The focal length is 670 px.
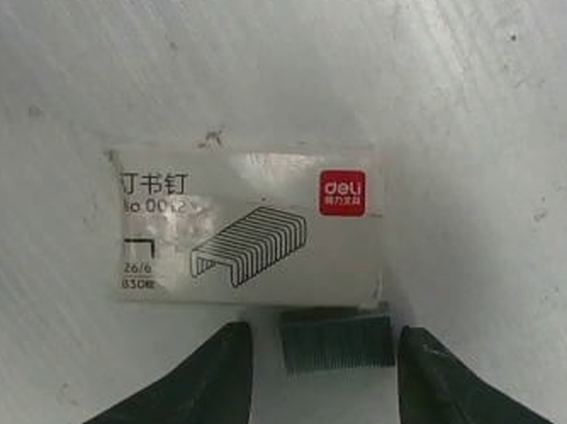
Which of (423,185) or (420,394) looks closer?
(420,394)

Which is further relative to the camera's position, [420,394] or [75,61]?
[75,61]

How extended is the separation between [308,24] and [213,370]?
69 mm

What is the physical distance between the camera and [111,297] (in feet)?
0.49

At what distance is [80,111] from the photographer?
14.2 cm

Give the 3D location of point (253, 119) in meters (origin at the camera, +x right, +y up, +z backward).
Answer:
(-0.006, 0.019, -0.139)

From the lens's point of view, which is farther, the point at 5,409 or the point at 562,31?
the point at 5,409

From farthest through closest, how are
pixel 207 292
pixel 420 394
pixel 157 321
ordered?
pixel 157 321
pixel 207 292
pixel 420 394

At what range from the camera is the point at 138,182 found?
0.13 meters

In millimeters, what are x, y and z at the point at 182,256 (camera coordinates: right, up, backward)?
(-19, -9, -128)

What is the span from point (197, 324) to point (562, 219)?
0.272 feet

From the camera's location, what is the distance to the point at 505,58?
0.433 ft

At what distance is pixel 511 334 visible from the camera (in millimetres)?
145

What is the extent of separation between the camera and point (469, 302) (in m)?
0.14

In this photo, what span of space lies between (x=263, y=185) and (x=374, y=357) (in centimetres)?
4.7

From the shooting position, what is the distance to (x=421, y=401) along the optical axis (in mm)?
106

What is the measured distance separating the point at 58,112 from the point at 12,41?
0.02 meters

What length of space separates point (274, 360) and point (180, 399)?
5.6cm

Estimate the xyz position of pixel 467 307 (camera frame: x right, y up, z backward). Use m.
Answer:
(0.041, -0.021, -0.144)

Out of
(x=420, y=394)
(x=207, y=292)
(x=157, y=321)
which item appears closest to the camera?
(x=420, y=394)

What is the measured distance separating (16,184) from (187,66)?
4.5 centimetres

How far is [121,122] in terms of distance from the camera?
0.14 m

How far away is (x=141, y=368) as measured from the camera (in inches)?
6.06
